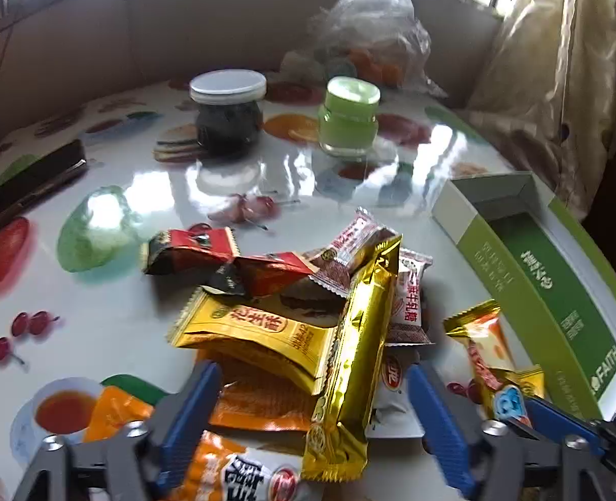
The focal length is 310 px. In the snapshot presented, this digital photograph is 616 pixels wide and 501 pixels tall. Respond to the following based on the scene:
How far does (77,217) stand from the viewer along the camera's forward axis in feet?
0.672

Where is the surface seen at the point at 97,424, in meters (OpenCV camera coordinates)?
(-0.106, 0.083, 0.111)

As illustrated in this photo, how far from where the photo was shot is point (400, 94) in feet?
1.405

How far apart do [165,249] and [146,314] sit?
3.9cm

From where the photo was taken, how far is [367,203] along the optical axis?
0.800ft

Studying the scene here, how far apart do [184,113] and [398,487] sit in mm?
394

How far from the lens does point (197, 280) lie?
0.593 ft

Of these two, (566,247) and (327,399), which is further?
(566,247)

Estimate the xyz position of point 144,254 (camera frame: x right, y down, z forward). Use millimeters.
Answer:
(-105, 0, 180)

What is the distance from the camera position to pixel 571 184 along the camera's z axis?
1.575 feet

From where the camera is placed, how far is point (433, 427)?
8.4 centimetres

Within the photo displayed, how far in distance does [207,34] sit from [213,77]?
24.2 centimetres

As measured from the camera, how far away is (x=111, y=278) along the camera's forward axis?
0.174 m

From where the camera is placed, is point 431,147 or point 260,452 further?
point 431,147

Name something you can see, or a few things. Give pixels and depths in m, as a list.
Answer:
- gold foil bar (360, 344): 0.128 m
- orange-white pouch (243, 481): 0.106 m

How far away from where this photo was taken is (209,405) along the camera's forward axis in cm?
9.1

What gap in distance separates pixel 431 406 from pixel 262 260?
114mm

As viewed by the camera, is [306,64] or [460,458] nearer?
[460,458]
